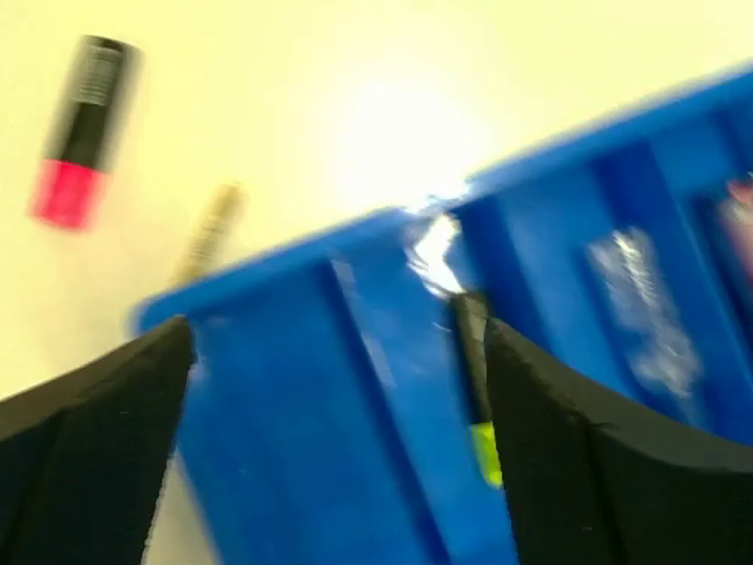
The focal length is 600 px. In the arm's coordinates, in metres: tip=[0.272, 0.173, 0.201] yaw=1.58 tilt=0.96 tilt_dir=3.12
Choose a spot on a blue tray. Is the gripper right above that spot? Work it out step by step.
Blue tray: pixel (349, 506)
Where the gripper would land: (337, 321)
Gap right in the image ≈ 0.008 m
Gap up in the image ≈ -0.102 m
Image right, in the arm's axes = (cos(yaw), sin(yaw)) = (cos(1.58), sin(1.58)) = (-0.009, 1.000)
Image up, in the arm's axes = (-sin(yaw), cos(yaw)) = (-1.000, -0.009)
Move = gap right × image right + gap up × image up = 0.008 × (-0.009, 1.000) + (-0.102) × (-1.000, -0.009) = (0.102, 0.009) m
Target = tip + move = (0.272, 0.173) + (0.102, 0.009) = (0.374, 0.182) m
Distance to move = √(0.102² + 0.009²) = 0.102 m
Lined up (within 0.02 m)? 0.102 ≥ 0.02, so no
